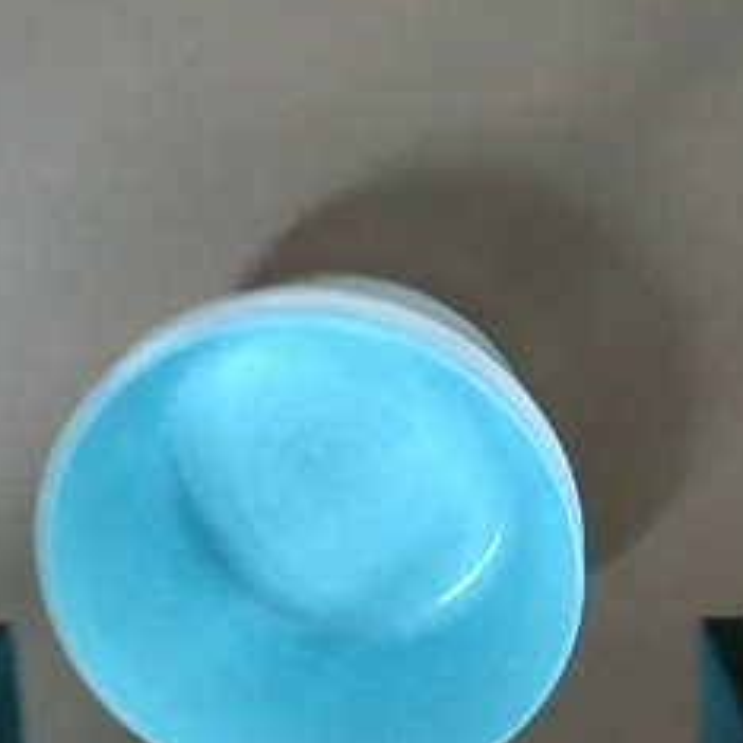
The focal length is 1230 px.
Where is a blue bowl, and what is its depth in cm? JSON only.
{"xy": [315, 576], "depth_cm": 29.5}
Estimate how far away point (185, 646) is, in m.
0.278
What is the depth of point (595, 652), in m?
0.315
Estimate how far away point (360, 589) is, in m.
0.295
